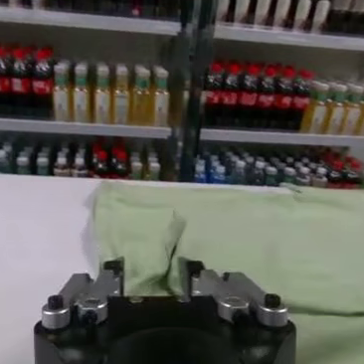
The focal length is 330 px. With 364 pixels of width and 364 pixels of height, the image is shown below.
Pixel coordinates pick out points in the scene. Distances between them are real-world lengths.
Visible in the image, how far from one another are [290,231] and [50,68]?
0.990 m

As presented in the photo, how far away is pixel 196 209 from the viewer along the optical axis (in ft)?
1.448

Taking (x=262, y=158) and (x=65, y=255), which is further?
(x=262, y=158)

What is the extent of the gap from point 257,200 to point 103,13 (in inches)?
35.80

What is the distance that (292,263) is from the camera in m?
0.351

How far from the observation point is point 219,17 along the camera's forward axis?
1.164 meters

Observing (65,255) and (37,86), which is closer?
(65,255)

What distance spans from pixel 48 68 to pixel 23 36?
1.072ft

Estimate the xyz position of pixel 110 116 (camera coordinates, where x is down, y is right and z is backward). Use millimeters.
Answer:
(-235, -263, -1168)

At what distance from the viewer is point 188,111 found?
1.121 metres

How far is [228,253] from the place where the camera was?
34.6 cm

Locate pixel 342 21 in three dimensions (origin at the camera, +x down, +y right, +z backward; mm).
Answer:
(-576, 568, -1278)

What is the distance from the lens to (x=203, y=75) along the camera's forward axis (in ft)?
3.572

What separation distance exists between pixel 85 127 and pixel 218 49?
675mm

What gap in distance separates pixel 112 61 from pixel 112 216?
1144 mm

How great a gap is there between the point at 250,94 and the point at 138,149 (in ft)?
1.620

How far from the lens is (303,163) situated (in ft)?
4.881

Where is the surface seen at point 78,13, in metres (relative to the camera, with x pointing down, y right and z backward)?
(-0.546, -0.334, -1.030)

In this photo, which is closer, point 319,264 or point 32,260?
point 32,260

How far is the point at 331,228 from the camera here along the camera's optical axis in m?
0.450

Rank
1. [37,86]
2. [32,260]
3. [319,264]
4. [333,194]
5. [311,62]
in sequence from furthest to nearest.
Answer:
[311,62] → [37,86] → [333,194] → [319,264] → [32,260]

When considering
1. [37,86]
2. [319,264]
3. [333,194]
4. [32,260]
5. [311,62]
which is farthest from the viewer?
[311,62]

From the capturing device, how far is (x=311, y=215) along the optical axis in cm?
47.6
